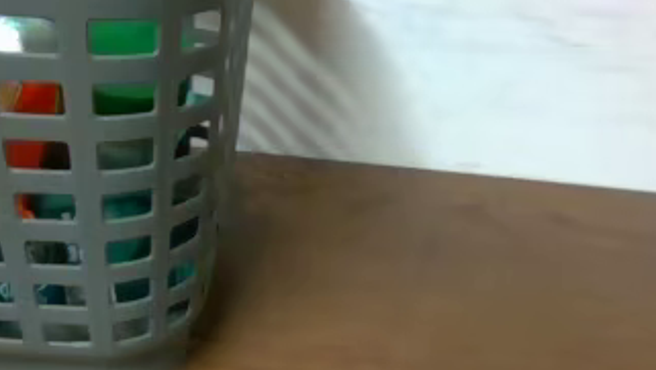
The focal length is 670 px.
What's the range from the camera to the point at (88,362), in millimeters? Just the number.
309
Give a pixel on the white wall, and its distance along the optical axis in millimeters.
(624,25), 568 mm
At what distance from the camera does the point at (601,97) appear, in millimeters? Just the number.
595
